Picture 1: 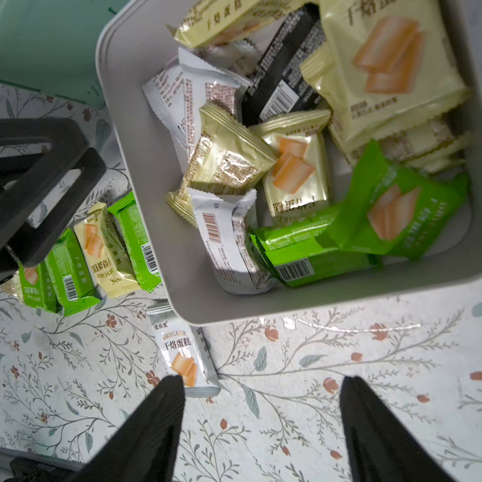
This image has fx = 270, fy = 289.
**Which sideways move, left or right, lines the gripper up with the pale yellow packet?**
left

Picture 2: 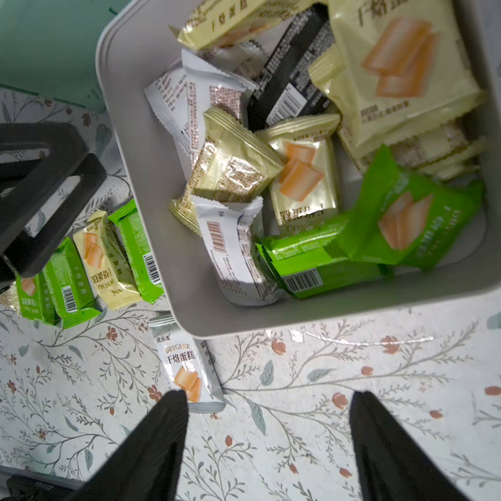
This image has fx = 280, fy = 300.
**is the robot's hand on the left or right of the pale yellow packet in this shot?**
right

